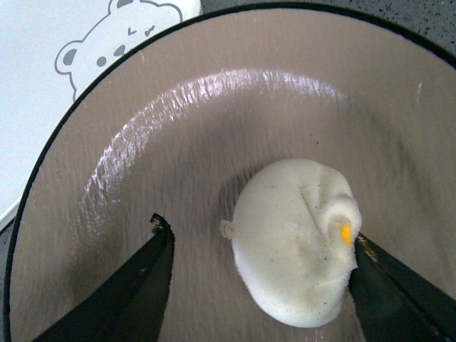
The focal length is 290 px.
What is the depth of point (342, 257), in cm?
8.5
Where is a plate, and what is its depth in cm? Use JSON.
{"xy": [214, 115], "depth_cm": 15.1}
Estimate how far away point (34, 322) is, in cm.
12.4
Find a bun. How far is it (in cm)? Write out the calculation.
Position in the image: (296, 243)
Opposite edges: (266, 166), (333, 319)
Size in pixels = √((333 - 266)² + (319 - 166)²) = 167 px
Real size ≈ 5.5 cm
Distance from the camera = focal length · real size / size in pixels = 290 · 5.5 / 167 = 9.6 cm
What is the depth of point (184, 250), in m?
0.14
